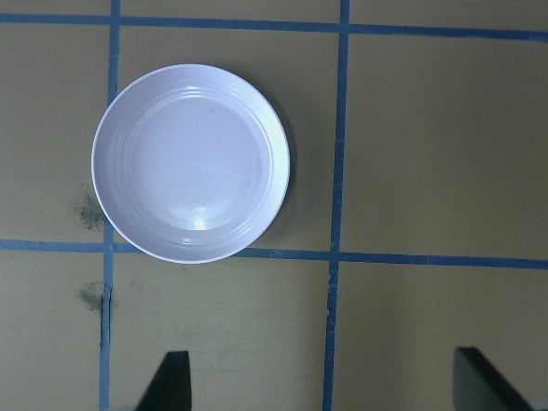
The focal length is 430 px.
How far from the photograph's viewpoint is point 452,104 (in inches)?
17.31

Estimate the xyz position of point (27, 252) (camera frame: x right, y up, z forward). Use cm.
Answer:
(-26.3, -5.0, 46.7)

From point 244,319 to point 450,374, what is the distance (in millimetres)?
225

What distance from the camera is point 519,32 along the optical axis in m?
0.43

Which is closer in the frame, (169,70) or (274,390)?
(169,70)

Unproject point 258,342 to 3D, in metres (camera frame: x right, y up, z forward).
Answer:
(-0.016, -0.145, 0.459)

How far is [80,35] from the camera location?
455 millimetres

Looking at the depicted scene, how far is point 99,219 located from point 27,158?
0.10m

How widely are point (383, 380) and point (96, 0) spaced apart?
501mm

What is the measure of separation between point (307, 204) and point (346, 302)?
0.11 meters

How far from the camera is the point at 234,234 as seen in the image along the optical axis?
0.45 metres

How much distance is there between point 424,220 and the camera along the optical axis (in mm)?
446

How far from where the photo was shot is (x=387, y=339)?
0.45 meters

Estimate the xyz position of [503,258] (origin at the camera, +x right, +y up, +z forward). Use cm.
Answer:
(24.0, -5.6, 44.4)

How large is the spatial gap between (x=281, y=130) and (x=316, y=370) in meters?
0.25

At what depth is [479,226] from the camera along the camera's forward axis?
0.44m

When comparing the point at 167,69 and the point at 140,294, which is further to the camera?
the point at 140,294

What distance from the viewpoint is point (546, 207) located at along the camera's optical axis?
439mm

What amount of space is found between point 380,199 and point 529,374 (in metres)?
0.24

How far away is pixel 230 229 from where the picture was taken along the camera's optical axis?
45.0 cm
